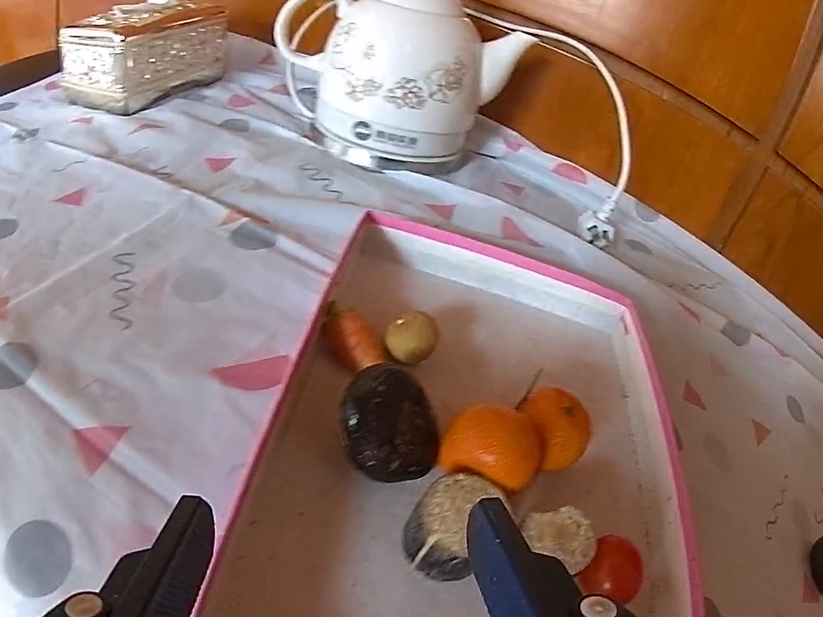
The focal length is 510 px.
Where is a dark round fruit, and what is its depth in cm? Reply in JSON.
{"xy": [386, 420], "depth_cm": 19.1}
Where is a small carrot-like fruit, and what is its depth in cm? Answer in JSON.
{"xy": [354, 341], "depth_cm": 23.7}
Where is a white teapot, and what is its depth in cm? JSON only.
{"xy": [405, 66], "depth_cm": 35.7}
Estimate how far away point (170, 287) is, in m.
0.273
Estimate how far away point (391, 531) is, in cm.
19.2
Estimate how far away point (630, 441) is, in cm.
24.7
